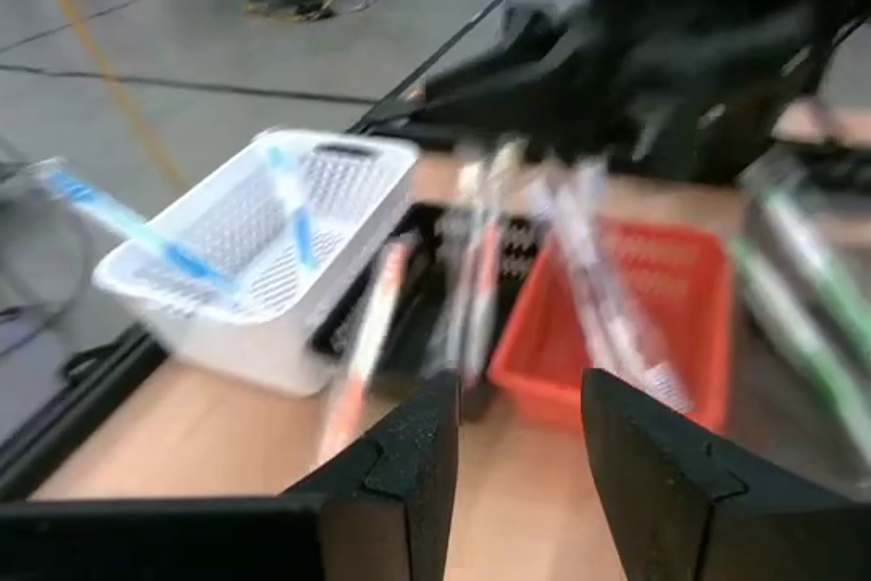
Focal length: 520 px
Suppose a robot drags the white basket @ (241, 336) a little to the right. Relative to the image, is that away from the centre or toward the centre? toward the centre
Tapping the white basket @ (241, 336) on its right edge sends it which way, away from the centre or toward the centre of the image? away from the centre
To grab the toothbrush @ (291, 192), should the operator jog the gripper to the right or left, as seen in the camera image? left
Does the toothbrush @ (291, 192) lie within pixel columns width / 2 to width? no
